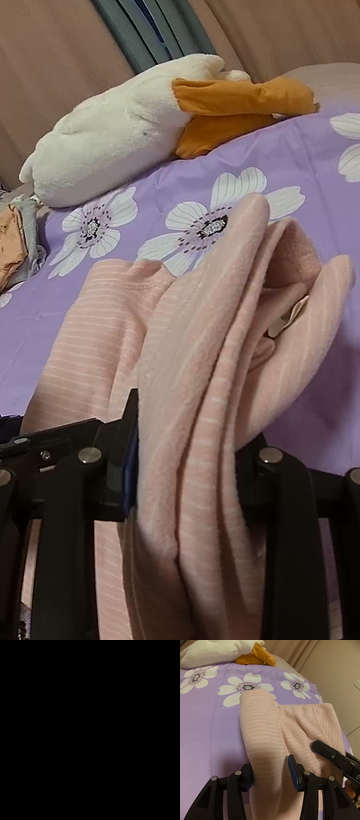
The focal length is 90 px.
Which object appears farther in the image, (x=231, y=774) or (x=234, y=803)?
(x=231, y=774)

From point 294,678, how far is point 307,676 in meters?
0.916

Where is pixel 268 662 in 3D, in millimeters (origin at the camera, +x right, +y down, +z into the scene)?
(-14, -436, 421)

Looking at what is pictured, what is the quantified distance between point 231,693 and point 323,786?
0.335 metres

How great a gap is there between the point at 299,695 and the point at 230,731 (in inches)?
16.42

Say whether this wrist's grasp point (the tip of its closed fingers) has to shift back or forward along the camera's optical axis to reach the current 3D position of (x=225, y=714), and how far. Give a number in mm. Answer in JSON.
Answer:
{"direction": "forward", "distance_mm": 77}

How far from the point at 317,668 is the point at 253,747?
4.552 ft

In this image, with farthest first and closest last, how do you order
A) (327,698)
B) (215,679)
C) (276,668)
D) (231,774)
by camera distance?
(327,698) → (276,668) → (215,679) → (231,774)

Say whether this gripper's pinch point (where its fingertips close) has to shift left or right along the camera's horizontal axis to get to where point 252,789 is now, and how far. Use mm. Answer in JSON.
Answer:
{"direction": "left", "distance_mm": 27}

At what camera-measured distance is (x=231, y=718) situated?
204 millimetres

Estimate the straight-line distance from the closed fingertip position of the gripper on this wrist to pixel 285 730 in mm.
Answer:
45

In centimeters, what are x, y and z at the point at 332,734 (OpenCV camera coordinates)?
(9.6, 0.6, 10.6)

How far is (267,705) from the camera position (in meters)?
0.126

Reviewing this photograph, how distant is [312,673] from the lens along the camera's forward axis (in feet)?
3.135

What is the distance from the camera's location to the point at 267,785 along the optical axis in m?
0.082

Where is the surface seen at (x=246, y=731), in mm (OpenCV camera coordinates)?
(-29, 2, 103)

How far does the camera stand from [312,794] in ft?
0.150

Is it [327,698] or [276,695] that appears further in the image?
[327,698]

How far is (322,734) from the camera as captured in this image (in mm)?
113

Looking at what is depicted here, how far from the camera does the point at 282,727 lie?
0.441ft

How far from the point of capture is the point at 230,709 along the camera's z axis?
219 millimetres

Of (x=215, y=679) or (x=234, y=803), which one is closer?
(x=234, y=803)

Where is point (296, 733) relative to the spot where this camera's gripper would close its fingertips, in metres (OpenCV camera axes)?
(0.037, -0.037, 0.006)

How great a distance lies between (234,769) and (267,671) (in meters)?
0.459

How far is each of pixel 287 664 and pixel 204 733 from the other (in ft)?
3.510

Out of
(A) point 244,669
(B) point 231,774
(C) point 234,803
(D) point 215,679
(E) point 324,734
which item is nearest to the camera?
(C) point 234,803

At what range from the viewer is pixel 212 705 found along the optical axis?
8.08 inches
